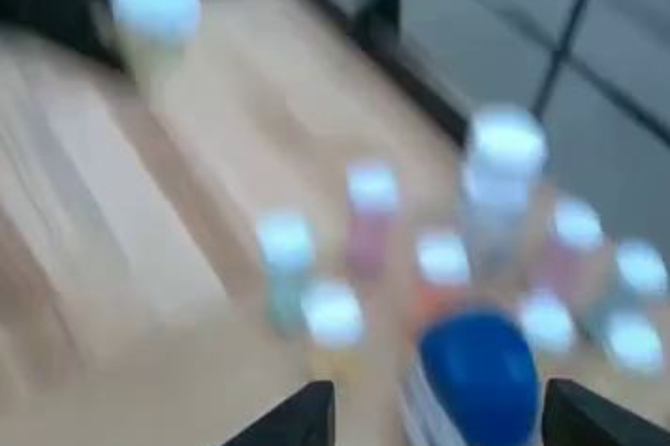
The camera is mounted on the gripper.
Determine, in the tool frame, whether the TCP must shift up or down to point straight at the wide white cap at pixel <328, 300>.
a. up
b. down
b. down
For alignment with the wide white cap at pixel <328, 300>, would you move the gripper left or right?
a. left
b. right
a. left
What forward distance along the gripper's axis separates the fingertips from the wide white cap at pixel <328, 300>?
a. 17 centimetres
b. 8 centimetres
a. 17 centimetres
